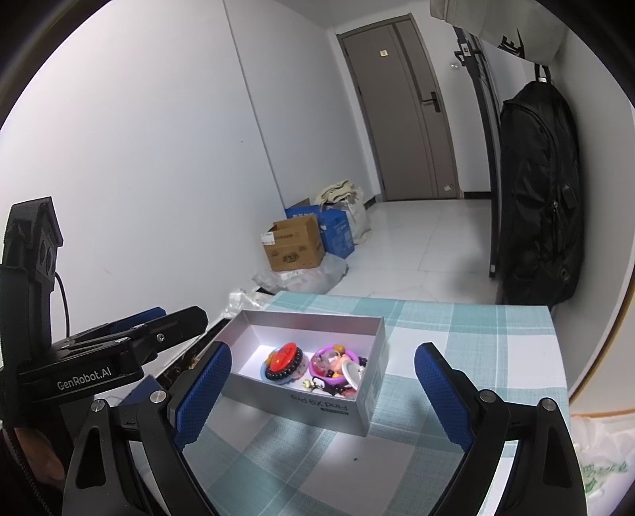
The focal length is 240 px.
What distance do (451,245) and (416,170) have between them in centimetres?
125.3

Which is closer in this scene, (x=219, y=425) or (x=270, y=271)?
(x=219, y=425)

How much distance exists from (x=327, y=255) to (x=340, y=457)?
1.194 metres

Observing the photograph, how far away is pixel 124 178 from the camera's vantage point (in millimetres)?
655

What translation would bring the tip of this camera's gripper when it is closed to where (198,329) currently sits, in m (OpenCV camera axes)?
(-0.080, -0.003, 0.009)

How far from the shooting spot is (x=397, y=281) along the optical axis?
3.783 feet

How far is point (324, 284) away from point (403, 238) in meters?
0.717

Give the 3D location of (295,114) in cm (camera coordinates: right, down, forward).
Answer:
(-19.2, -112.2, 143.2)

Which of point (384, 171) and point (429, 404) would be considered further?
point (384, 171)

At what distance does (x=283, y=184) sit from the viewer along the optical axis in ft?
4.639

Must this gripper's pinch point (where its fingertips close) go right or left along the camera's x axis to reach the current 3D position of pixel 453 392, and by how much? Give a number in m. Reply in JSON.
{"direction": "right", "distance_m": 0.041}

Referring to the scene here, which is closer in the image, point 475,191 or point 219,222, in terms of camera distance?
point 219,222

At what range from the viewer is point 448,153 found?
6.260 ft

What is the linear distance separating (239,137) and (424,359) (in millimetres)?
1348

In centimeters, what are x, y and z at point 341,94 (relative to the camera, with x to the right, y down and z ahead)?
(18.4, -177.6, 191.9)

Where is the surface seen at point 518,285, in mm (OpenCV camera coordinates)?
(383, 20, 369)

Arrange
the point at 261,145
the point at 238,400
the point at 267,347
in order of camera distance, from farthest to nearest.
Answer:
the point at 261,145, the point at 267,347, the point at 238,400

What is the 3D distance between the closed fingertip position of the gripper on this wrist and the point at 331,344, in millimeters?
147

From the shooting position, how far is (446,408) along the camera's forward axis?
0.066 meters

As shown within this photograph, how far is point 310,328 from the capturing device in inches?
10.66

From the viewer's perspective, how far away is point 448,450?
140 mm

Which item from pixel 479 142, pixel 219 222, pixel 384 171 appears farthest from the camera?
pixel 384 171

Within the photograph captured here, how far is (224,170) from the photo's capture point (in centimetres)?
105.5

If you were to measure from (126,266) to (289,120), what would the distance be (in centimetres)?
132.7

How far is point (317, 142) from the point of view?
5.474 ft

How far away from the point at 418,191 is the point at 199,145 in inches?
82.35

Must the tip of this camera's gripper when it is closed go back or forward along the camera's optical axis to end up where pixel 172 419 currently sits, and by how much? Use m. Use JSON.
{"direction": "back", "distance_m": 0.078}
